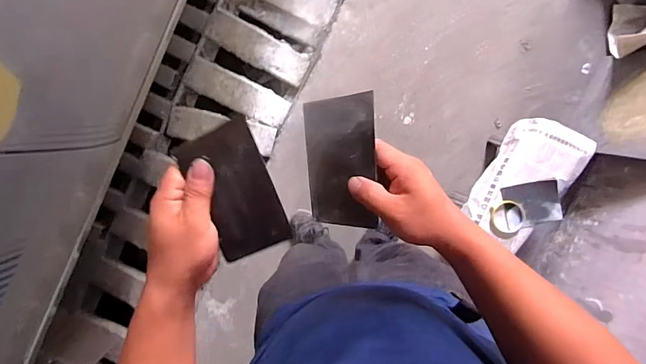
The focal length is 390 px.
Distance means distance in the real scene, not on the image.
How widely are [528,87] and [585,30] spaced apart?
24.7 cm

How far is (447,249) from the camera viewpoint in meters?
0.36

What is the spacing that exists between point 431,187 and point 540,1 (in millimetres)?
1201

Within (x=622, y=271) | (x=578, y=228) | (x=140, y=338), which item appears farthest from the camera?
(x=578, y=228)

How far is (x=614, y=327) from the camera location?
84.8 cm

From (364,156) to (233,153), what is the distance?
0.405 ft

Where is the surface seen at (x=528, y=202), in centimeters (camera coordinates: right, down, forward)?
(53.7, 5.3, 100.0)

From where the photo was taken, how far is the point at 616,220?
98.5 cm

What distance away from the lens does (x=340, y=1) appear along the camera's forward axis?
4.281 feet

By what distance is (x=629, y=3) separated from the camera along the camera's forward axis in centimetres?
114.0

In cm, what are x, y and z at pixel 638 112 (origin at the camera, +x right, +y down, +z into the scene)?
(83.9, -18.5, 99.2)

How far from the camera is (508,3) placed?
4.043 ft

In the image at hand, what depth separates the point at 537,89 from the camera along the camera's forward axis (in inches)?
48.57

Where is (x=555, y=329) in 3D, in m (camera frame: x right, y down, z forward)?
(0.202, 0.128, 0.337)

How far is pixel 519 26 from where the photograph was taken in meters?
1.23

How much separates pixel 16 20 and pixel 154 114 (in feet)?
2.96

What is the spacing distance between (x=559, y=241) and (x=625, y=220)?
10.25 inches

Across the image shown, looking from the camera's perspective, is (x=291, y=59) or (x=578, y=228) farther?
(x=291, y=59)

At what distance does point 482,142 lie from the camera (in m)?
1.27

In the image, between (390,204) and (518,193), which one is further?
(518,193)

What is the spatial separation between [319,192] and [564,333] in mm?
255

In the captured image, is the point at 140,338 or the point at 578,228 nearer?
the point at 140,338

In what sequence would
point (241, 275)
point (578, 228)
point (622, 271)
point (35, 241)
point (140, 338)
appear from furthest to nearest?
point (241, 275) → point (578, 228) → point (622, 271) → point (35, 241) → point (140, 338)
